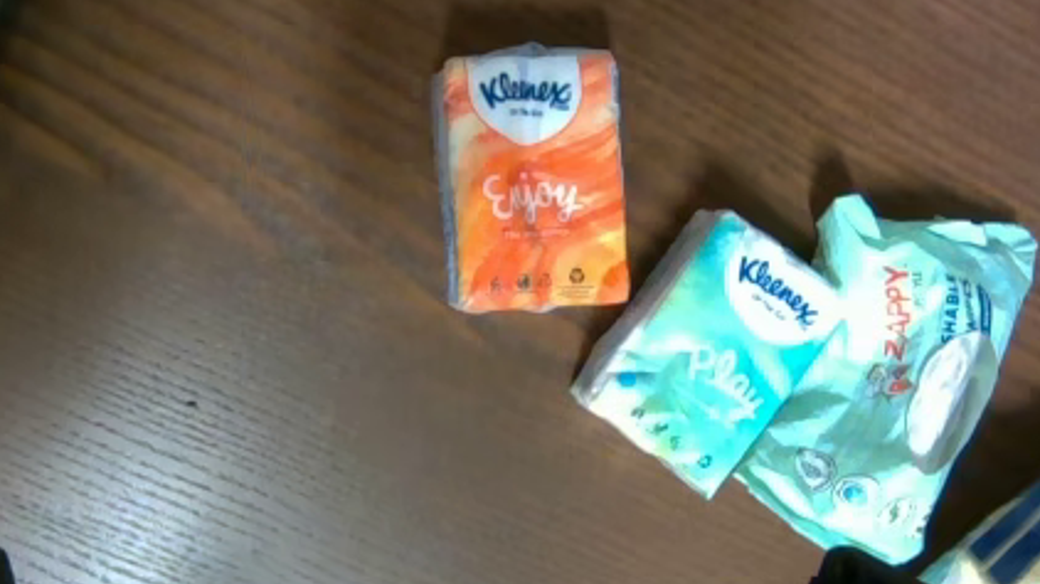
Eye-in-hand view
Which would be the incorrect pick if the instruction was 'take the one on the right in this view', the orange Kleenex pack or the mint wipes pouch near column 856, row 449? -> The orange Kleenex pack
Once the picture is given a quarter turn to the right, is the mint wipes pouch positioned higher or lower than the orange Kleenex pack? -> Lower
